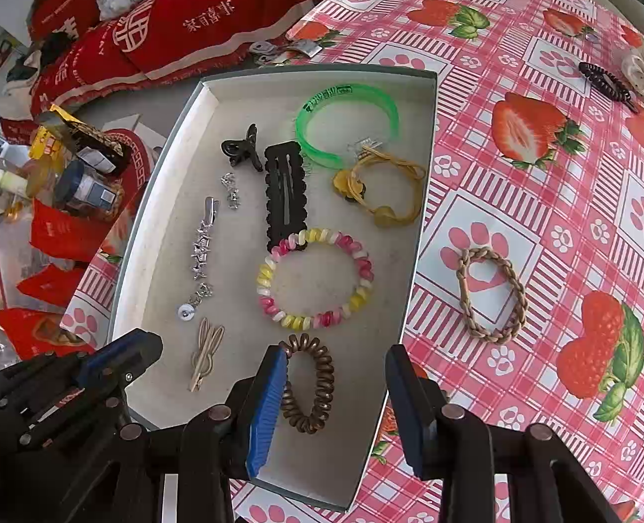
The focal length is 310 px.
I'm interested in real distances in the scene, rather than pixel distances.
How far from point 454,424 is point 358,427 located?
11.5 cm

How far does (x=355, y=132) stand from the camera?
21.3cm

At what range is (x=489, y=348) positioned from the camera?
0.162 meters

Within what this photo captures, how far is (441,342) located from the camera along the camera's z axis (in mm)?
171

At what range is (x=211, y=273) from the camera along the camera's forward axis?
21.7 centimetres

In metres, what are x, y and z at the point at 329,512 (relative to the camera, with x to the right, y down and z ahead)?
(0.003, 0.173, 0.161)

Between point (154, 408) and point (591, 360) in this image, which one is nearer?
point (591, 360)

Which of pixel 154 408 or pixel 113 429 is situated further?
pixel 154 408

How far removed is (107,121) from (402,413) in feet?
5.934

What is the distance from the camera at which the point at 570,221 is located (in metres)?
0.163

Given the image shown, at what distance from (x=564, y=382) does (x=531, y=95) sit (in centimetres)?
22.9

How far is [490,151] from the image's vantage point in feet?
0.624

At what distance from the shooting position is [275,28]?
78.6cm

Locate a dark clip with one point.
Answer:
[604, 80]

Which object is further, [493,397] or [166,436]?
[493,397]

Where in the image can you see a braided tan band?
(492, 294)

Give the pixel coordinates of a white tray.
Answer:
[163, 217]

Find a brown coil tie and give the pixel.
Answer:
[310, 381]

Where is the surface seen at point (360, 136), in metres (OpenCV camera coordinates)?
(0.028, -0.092, 0.211)

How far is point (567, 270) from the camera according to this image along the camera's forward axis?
0.157 m

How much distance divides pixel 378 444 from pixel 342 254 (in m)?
0.124
